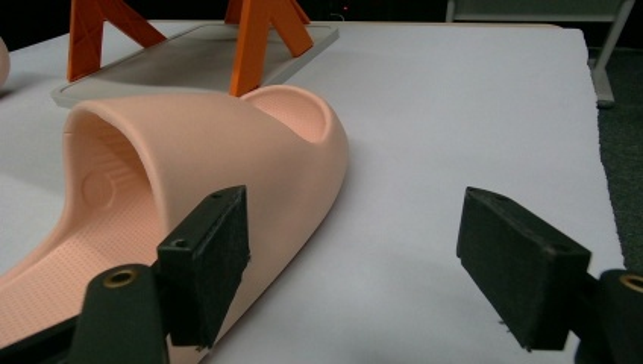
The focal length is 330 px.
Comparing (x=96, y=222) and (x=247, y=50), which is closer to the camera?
(x=96, y=222)

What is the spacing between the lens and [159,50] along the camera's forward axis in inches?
17.06

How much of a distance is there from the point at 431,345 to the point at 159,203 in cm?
11.2

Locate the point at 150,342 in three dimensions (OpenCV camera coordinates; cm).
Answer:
(-2.5, 2.3, 4.7)

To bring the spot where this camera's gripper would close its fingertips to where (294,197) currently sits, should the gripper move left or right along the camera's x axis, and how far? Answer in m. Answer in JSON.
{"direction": "left", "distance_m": 0.021}

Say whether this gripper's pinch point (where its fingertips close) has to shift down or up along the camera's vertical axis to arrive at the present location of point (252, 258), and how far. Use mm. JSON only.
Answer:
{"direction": "down", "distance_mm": 24}

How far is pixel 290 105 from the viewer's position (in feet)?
0.72

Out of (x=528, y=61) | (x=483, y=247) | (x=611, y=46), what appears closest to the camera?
(x=483, y=247)

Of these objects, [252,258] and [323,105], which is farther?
[323,105]

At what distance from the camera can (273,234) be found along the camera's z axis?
0.14 m

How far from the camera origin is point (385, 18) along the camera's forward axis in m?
1.64

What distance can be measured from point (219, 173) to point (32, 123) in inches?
12.57

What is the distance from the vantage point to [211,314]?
7.0cm

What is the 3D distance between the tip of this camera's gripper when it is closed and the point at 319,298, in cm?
5.8

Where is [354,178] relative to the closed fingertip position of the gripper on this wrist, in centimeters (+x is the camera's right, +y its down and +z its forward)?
(1.2, -0.9, 9.5)

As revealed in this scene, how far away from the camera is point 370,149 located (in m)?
0.23

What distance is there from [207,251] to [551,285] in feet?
0.23

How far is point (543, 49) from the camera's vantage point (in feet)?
1.07

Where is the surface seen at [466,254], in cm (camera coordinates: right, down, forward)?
(4.2, 2.1, 9.5)

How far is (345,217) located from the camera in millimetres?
182

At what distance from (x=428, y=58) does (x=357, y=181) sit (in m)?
0.21

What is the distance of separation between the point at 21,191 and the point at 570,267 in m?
0.32

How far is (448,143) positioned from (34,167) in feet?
1.04

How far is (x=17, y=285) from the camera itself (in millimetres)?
136

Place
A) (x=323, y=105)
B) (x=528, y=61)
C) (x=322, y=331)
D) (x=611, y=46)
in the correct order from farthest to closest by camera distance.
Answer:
(x=611, y=46)
(x=528, y=61)
(x=323, y=105)
(x=322, y=331)

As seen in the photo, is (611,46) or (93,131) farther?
(611,46)

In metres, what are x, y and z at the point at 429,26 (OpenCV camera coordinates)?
(0.139, -0.199, 0.419)
